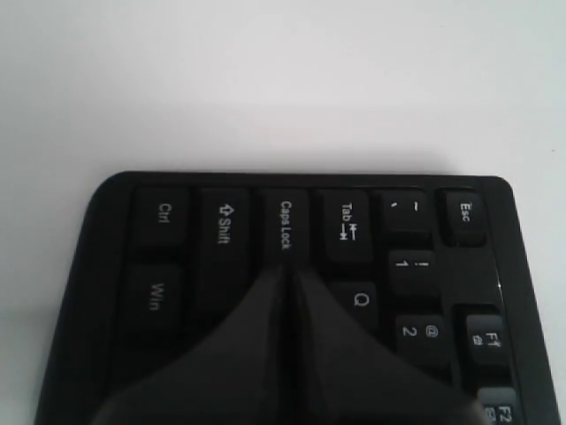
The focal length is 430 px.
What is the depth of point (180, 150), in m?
0.161
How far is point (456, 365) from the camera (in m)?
0.123
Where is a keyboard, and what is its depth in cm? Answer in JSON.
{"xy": [417, 254], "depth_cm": 13.2}
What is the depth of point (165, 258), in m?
0.129
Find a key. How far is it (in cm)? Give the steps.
Pixel: (286, 207)
Endpoints: (285, 189), (286, 261)
Span in pixels = √((286 - 285)² + (261 - 189)²) = 72 px
Physical span ≈ 2.3 cm
Depth = focal length · physical span / span in pixels = 430 · 2.3 / 72 = 13.7 cm
